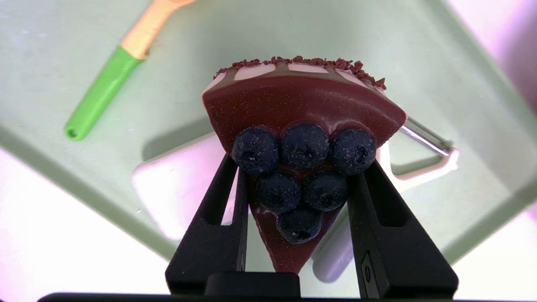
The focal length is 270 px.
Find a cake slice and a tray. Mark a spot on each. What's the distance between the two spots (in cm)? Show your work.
Cake slice: pixel (304, 116), depth ~ 8.3 cm
Tray: pixel (405, 36), depth ~ 18.0 cm
Gap in the image plane ~ 10.4 cm
Depth gap = 18.0 - 8.3 = 9.7 cm
Distance = sqrt(gap in the image plane**2 + depth gap**2) = sqrt(10.4**2 + 9.7**2) = 14.2 cm
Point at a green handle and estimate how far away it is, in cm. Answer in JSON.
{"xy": [122, 63], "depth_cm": 16.8}
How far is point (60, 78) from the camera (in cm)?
18.2
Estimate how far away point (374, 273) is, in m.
0.07
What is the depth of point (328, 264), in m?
0.21
